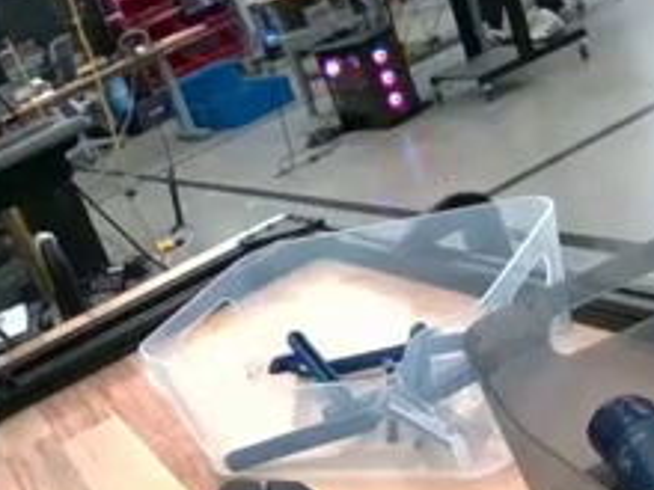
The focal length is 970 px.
* **lens-to-spot at pixel (203,230) distance:** 3.37 m.
* **the spot at pixel (203,230) to the spot at pixel (604,221) dist:** 1.41 m.
* **the spot at pixel (159,90) camera distance:** 4.10 m.
* **the spot at pixel (634,54) or the spot at pixel (610,120) in front:** The spot at pixel (610,120).
* **range to the spot at pixel (164,283):** 0.81 m.
* **viewer distance to the spot at pixel (604,221):** 2.47 m.
